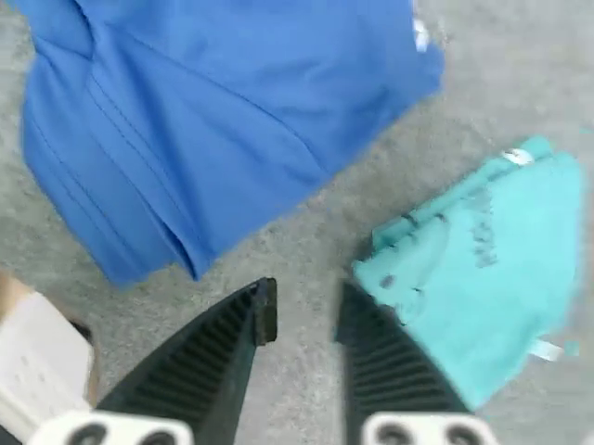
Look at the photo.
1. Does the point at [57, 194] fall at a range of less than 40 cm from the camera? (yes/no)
yes
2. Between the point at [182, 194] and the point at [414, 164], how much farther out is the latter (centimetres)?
4.9
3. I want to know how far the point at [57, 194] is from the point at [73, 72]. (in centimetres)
5.9
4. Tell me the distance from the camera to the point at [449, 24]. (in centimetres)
26.6
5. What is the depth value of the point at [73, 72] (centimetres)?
20.0
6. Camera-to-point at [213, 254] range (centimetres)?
24.4
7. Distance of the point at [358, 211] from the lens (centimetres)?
27.2
